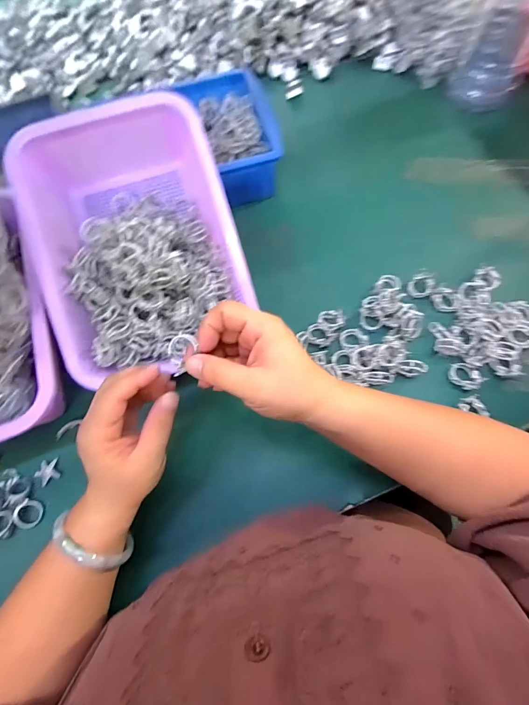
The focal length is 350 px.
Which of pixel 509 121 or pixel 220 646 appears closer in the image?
pixel 220 646

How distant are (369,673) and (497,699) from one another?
2.09 inches

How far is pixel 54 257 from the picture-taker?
1.147ft

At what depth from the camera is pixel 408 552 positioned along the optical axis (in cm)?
22.6

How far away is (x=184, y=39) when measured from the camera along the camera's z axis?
1.801 ft

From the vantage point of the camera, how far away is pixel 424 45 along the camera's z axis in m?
0.529

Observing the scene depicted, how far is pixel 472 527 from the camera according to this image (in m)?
0.257

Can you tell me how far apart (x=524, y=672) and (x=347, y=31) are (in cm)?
77.6

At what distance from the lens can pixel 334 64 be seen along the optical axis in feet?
1.852

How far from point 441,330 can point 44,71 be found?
2.393 ft

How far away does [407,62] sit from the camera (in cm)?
54.8

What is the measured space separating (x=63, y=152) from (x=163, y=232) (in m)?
0.140

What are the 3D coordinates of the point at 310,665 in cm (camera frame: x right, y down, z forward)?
(2.4, 16.1, 18.0)

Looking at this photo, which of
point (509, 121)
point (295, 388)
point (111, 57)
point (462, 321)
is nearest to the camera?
point (295, 388)

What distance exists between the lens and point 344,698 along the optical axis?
0.162 metres

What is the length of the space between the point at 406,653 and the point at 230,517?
0.622 feet

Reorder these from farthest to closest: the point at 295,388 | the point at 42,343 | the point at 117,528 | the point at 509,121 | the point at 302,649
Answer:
1. the point at 509,121
2. the point at 42,343
3. the point at 117,528
4. the point at 295,388
5. the point at 302,649

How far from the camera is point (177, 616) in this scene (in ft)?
0.715

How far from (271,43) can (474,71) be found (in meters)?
0.311

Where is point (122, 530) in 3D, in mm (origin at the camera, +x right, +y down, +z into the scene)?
(-115, 145, 284)

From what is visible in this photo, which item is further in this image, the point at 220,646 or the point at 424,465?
the point at 424,465

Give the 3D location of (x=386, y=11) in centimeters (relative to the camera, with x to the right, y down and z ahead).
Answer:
(19.8, -55.2, 56.5)

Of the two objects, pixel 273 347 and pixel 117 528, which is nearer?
pixel 273 347
